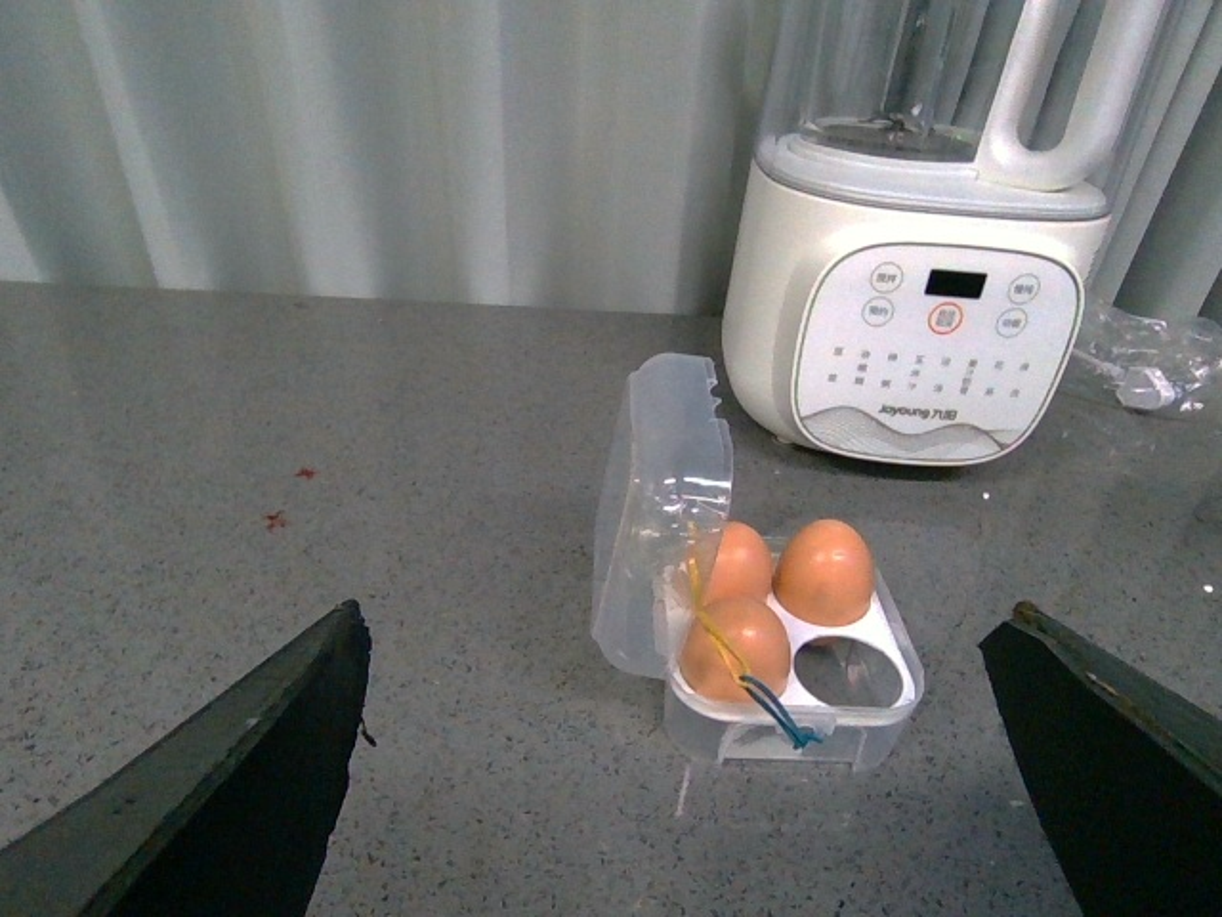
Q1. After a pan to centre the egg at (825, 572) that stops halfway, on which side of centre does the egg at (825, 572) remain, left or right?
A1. Right

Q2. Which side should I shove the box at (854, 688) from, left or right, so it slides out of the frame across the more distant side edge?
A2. Right

